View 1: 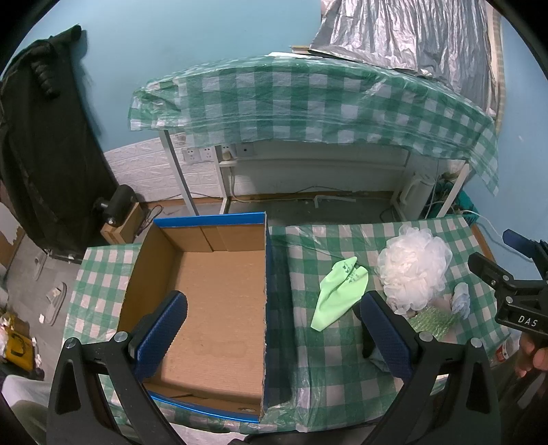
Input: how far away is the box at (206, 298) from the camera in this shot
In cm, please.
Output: 37 cm.
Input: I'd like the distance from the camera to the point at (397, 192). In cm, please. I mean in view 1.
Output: 95 cm.
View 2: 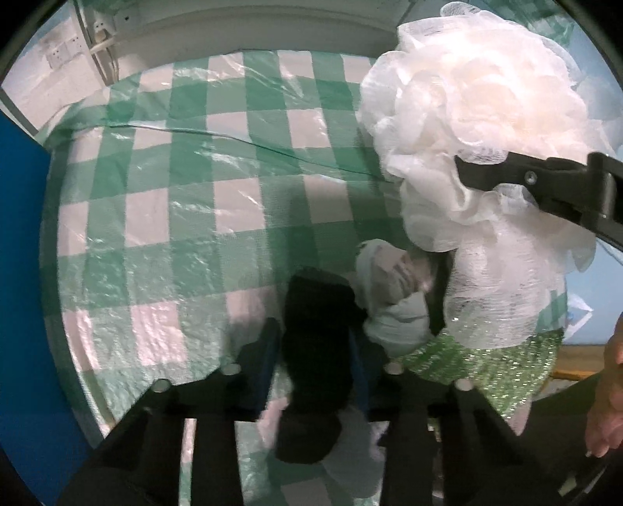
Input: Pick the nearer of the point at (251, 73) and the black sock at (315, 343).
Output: The black sock at (315, 343).
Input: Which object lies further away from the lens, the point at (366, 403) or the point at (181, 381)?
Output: The point at (181, 381).
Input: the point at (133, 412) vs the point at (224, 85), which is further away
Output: The point at (224, 85).
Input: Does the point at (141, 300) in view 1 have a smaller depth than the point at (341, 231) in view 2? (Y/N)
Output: N.
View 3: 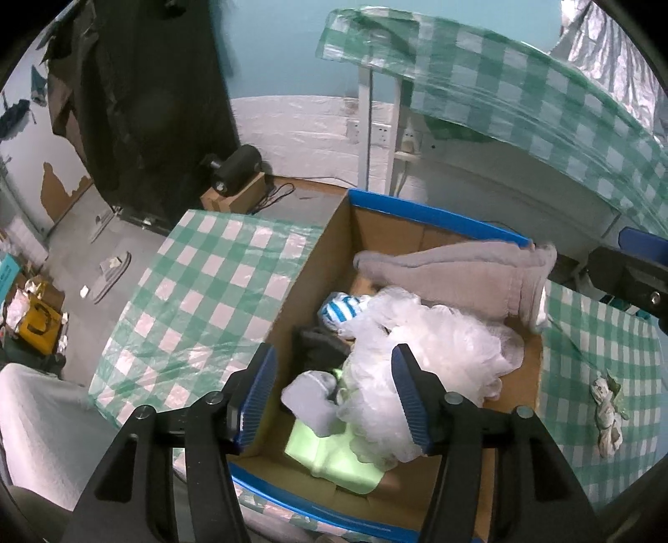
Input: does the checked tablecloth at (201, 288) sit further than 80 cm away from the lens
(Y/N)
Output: N.
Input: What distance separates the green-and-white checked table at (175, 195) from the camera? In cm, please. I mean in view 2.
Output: 14 cm.
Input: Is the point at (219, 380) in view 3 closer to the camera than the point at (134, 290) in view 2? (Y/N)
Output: N.
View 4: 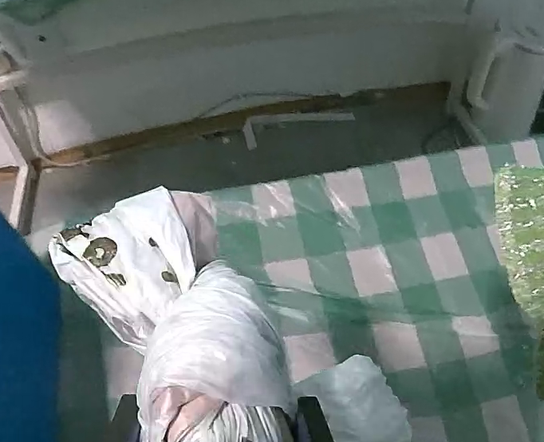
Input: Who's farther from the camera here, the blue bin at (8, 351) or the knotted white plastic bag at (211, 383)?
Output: The blue bin.
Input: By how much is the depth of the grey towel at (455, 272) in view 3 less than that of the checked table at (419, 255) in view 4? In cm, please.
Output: 16 cm.
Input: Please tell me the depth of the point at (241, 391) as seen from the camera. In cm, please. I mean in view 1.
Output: 26 cm.
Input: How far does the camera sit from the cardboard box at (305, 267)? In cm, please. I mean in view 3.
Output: 23 cm.
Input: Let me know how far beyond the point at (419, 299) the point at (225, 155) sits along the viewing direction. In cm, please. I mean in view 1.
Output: 59 cm.
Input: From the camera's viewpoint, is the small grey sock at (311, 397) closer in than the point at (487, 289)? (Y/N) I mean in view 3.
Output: N.
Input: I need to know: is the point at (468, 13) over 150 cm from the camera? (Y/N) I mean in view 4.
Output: N.
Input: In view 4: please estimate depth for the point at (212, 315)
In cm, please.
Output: 10 cm.
